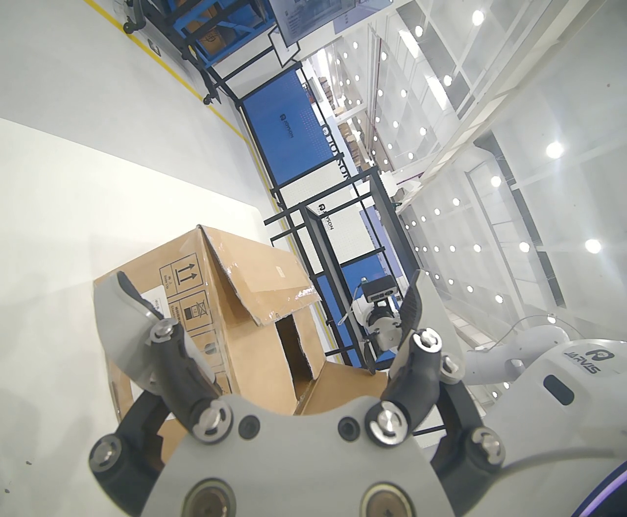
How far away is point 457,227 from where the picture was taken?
17.159 feet

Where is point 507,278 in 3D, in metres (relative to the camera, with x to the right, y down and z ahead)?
(4.116, 0.319, 4.459)

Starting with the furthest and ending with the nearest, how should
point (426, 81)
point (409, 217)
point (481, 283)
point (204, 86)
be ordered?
point (409, 217) → point (481, 283) → point (426, 81) → point (204, 86)

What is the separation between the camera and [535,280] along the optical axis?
399.0 cm

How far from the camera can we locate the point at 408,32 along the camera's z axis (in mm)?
3651

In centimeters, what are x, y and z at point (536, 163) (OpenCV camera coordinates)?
(359.5, -150.7, 330.5)

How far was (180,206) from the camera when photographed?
1.538 ft

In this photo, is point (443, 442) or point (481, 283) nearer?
point (443, 442)

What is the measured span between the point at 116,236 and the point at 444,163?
18.988ft

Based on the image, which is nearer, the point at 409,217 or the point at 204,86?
the point at 204,86

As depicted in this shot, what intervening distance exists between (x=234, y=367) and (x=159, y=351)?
13.7 centimetres

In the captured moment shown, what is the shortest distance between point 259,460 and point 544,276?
572.9 cm

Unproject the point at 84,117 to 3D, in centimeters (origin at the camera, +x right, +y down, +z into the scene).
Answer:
(-103.3, -69.6, 103.3)

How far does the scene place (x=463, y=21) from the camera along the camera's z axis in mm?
2911

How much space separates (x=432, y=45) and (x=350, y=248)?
3687 mm

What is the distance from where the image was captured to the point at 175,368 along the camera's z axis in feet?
0.220

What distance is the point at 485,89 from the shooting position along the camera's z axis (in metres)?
3.109

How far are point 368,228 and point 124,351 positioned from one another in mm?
3066

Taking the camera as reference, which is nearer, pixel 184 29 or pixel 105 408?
pixel 105 408

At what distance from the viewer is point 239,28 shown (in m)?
2.277

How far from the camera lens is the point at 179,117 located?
1.827 m

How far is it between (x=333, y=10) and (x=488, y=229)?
14.995 ft

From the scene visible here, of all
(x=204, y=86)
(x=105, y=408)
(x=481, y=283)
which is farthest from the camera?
(x=481, y=283)
